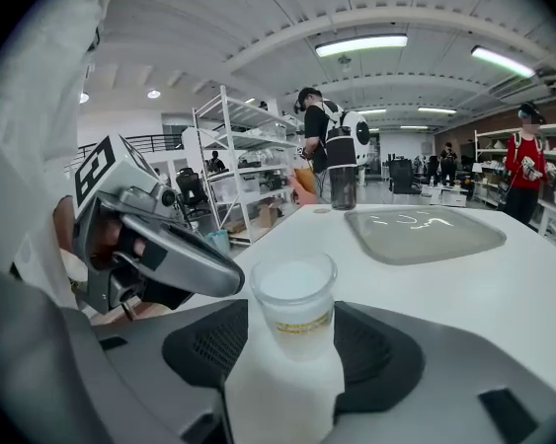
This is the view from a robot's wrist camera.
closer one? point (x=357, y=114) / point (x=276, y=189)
Point (x=357, y=114).
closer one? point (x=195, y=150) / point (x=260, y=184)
Point (x=260, y=184).
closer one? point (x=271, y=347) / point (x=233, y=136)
Point (x=271, y=347).
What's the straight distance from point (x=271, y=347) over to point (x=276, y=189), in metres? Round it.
2.6 m.
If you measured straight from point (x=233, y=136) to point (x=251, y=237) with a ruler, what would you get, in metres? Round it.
1.2 m.
